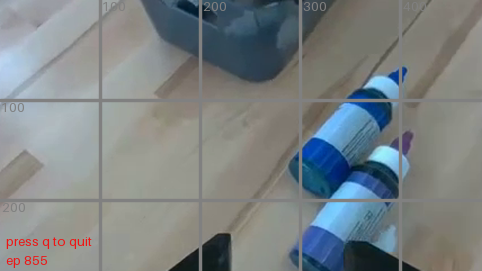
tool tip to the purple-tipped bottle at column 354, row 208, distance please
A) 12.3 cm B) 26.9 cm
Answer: A)
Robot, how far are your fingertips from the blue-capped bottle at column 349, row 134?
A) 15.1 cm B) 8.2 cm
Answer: A)
